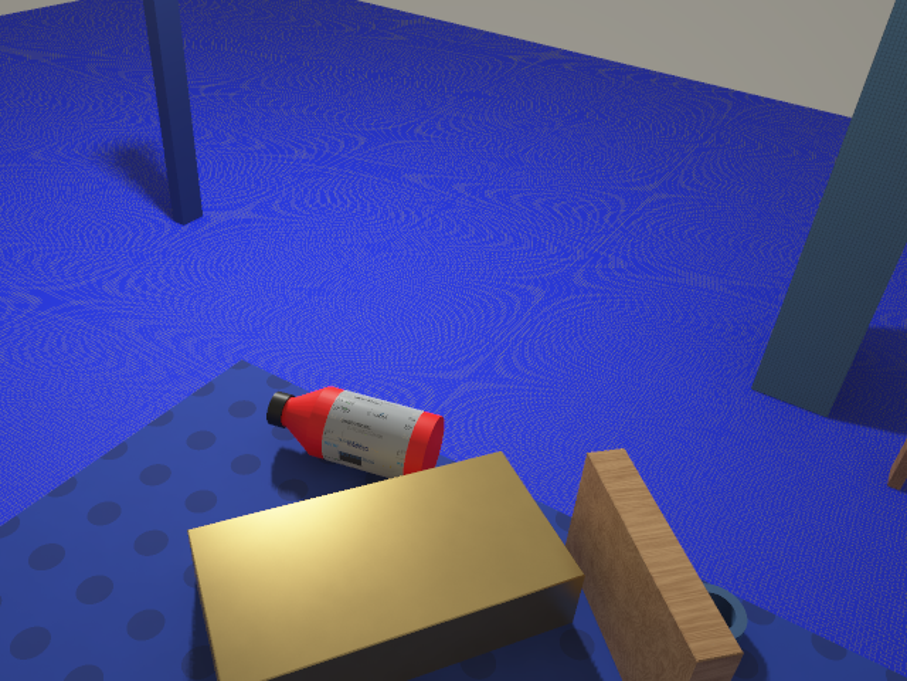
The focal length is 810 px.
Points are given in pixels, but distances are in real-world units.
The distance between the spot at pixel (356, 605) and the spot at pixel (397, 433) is 164 mm.
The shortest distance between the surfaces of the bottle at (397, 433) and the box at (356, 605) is 15 mm.
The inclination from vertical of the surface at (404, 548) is 90 deg.
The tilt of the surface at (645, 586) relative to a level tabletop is 90 deg.
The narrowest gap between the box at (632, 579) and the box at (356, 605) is 18 mm.
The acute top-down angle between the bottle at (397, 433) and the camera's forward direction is 76 deg.
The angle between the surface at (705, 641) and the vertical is 90 deg.
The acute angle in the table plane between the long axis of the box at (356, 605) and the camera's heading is 63 deg.
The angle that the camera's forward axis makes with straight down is 55 deg.
